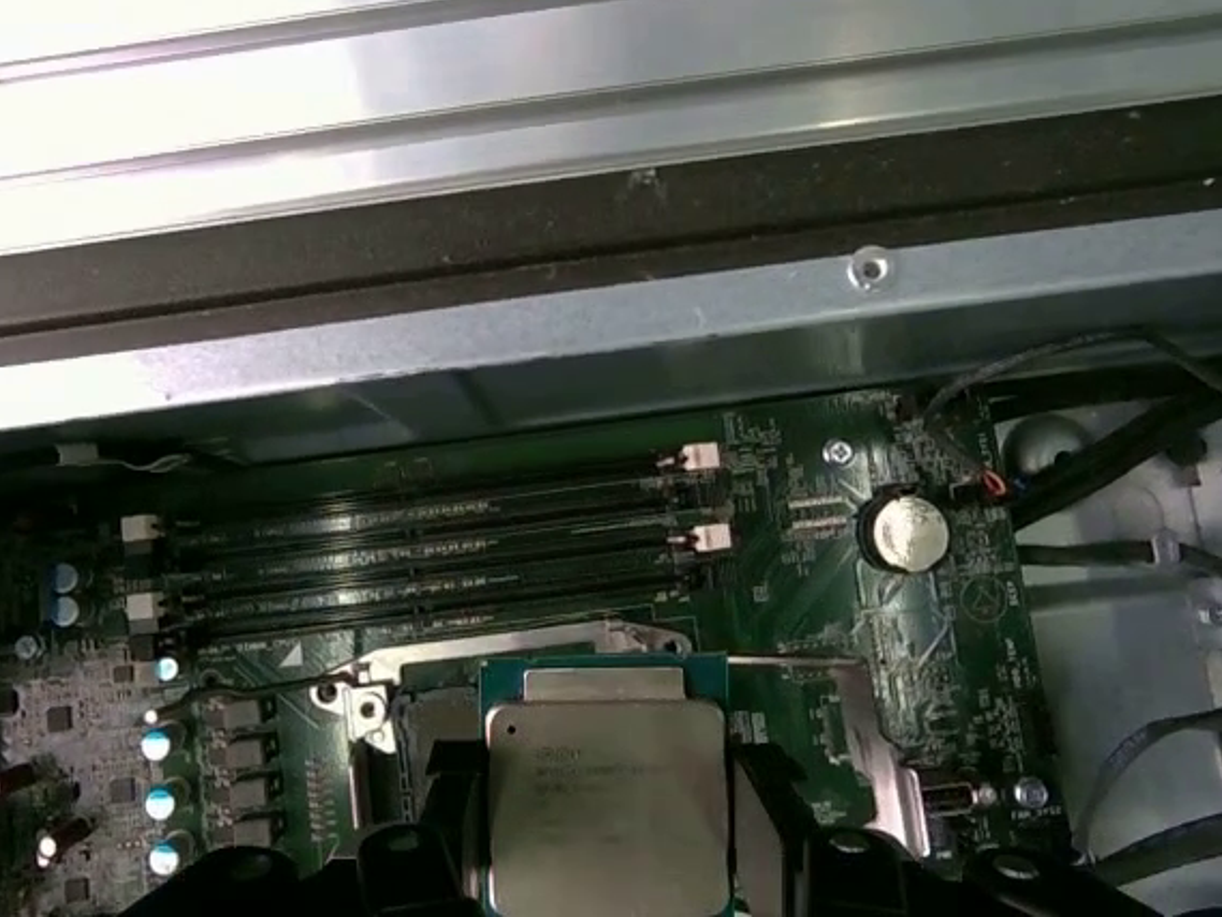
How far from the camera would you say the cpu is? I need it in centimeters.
14.6 cm
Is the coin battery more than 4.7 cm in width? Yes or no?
no
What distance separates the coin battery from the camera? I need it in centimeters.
22.5 cm
